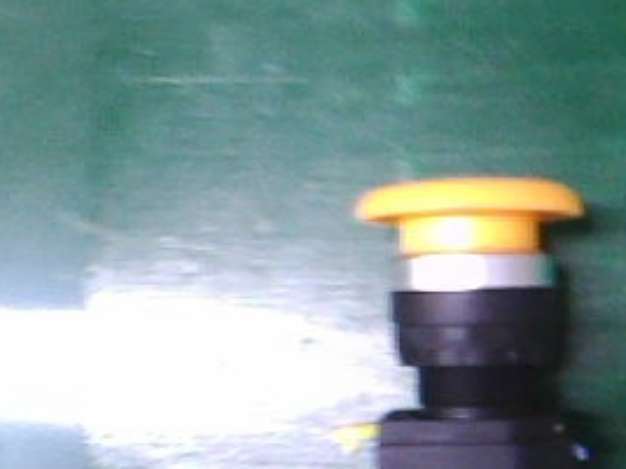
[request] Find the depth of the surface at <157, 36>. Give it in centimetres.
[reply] I'd say 23.3 cm.
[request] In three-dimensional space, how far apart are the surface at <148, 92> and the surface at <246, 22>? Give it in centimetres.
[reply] Just about 2.3 cm.
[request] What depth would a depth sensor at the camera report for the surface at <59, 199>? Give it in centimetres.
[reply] Looks like 23.2 cm.
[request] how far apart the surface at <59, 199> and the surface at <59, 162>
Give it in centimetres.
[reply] About 0.7 cm apart.
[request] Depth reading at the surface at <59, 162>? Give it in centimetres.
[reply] It's about 23.3 cm away.
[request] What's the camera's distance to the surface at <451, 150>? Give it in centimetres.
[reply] The depth is 22.1 cm.
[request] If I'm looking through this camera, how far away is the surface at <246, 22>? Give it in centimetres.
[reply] The surface at <246, 22> sits about 23.0 cm away.
